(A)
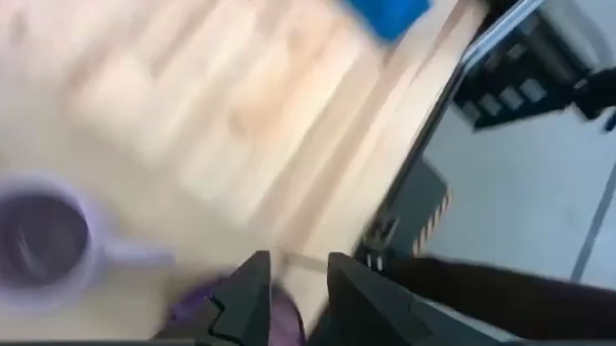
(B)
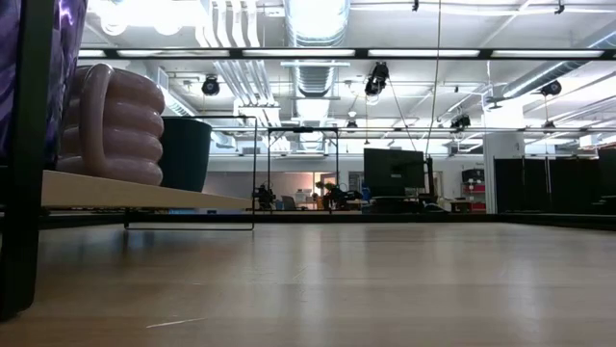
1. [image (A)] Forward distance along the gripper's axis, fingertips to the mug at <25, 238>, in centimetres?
around 12.9 cm
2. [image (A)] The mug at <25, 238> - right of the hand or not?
no
